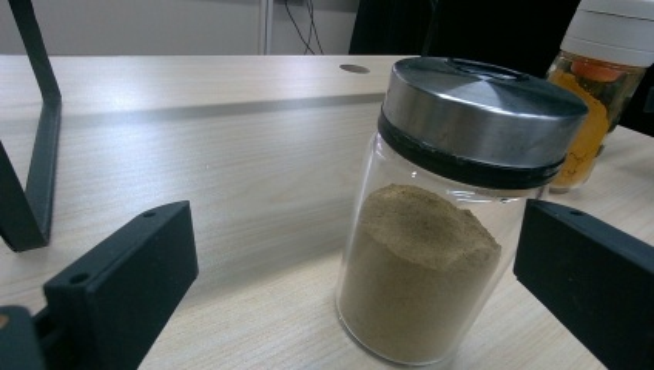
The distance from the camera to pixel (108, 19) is 118.7 cm.
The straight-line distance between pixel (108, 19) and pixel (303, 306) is 142.2 cm.
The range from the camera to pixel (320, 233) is 24.2 cm.
